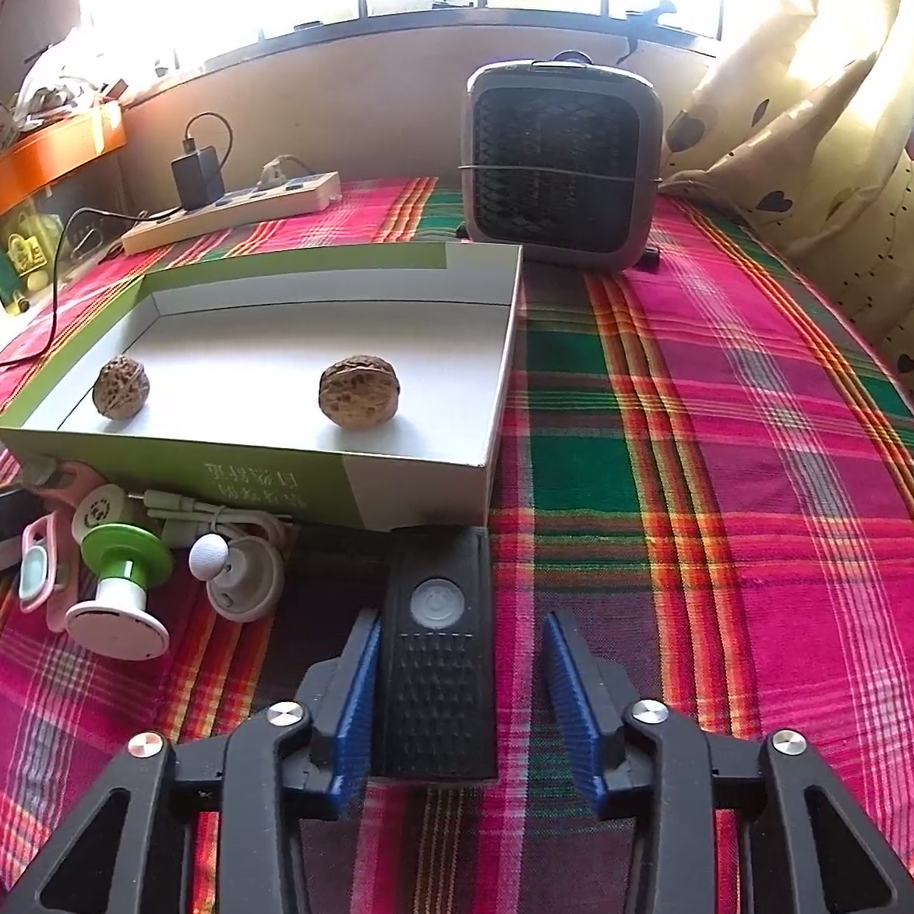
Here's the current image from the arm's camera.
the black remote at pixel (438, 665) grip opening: 2.6 centimeters
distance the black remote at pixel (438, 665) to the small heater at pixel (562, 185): 24.9 centimeters
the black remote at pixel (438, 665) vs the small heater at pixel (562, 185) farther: The small heater
